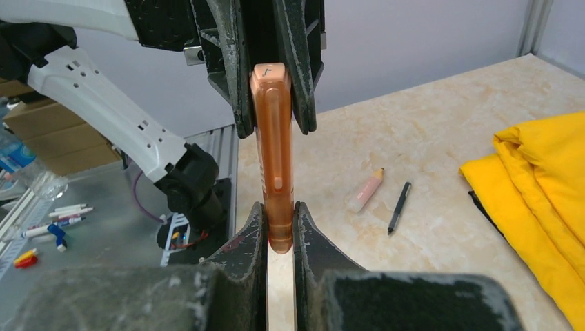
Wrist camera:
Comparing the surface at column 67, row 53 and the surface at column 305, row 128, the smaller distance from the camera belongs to the surface at column 305, row 128.
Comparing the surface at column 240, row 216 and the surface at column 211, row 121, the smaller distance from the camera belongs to the surface at column 240, row 216.
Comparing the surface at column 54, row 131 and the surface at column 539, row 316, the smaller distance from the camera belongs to the surface at column 539, row 316.
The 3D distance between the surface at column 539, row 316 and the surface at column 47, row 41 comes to 63.4 cm.
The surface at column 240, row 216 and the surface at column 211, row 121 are 33.5 cm apart.
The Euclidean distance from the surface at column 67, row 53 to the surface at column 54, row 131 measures 45.4 cm.
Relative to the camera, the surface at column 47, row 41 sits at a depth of 34.8 cm.
